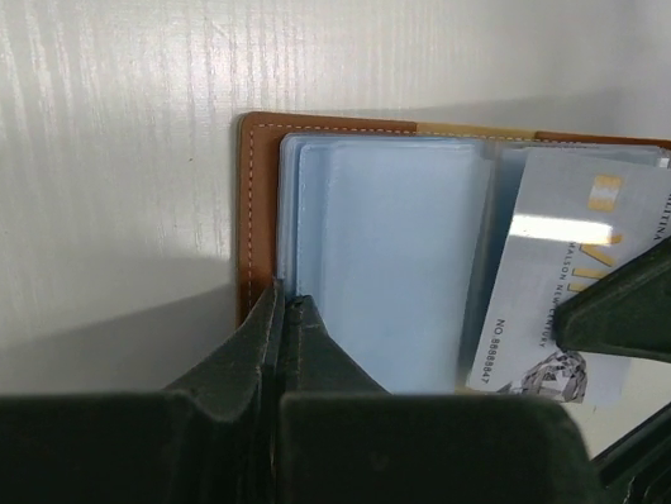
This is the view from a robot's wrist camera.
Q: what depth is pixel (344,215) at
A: Around 15.0 cm.
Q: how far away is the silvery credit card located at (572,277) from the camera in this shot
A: Around 16.9 cm.
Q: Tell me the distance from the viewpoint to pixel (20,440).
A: Around 3.1 cm.
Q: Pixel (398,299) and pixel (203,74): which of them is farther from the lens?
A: Pixel (398,299).
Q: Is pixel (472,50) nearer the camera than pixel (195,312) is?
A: No.
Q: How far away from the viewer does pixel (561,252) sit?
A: Around 16.7 cm.
